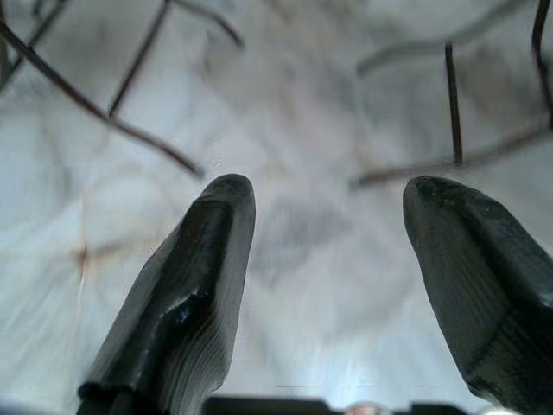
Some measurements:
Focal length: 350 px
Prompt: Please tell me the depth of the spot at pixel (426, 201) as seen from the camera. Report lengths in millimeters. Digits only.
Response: 84

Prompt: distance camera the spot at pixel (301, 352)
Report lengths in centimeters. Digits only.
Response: 69.0

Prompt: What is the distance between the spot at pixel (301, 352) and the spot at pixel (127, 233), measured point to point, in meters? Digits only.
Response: 0.460

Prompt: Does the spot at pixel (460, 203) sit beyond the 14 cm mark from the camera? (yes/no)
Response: no

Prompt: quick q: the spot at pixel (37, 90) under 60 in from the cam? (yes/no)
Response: yes

